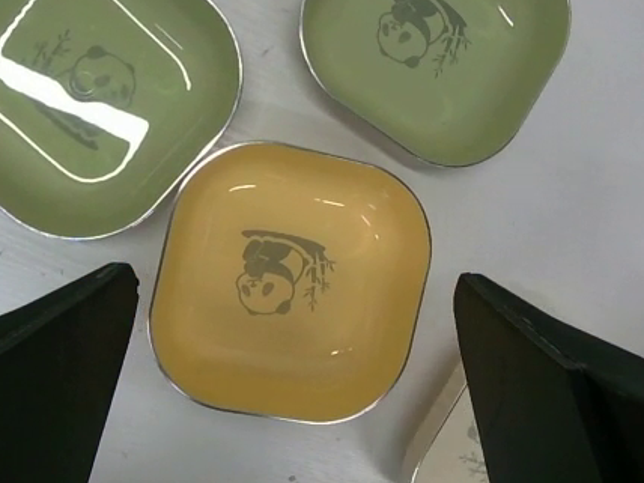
1. What forward distance along the tool axis separates the fingertips from the yellow plate at [294, 270]? Measure in meters.
About 0.111 m, forward only.
